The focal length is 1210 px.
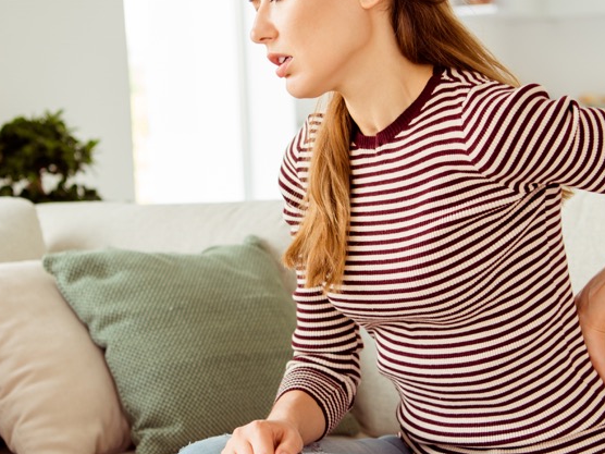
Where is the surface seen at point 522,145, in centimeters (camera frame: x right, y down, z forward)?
(25, -9, 135)

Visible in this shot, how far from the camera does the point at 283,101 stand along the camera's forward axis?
5217 millimetres

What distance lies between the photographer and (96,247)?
2628mm

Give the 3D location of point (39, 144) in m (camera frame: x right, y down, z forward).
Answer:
(-0.68, -0.22, 3.21)

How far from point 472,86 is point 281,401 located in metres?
0.47

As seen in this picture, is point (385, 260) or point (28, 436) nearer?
point (385, 260)

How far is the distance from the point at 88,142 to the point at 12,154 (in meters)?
0.21

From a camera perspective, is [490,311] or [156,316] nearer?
[490,311]

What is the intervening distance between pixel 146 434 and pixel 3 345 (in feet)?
0.95

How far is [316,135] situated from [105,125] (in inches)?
114

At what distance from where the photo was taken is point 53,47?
415 cm

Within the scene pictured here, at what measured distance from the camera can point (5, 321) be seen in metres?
2.14

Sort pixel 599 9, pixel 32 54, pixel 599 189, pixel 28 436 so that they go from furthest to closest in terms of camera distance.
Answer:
pixel 599 9 > pixel 32 54 > pixel 28 436 > pixel 599 189

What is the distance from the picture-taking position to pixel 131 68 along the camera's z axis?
479 centimetres

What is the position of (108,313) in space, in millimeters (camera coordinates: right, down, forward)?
(-347, 154, 2192)

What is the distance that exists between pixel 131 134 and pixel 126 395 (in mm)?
2447

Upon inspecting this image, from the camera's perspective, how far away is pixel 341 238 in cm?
147

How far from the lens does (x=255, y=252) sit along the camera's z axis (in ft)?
7.84

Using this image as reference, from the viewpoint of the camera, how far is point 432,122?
1438mm

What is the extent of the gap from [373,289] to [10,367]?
880mm

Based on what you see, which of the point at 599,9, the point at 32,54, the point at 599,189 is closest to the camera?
the point at 599,189

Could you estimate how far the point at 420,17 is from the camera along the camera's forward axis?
1.50 meters

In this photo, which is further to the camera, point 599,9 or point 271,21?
point 599,9
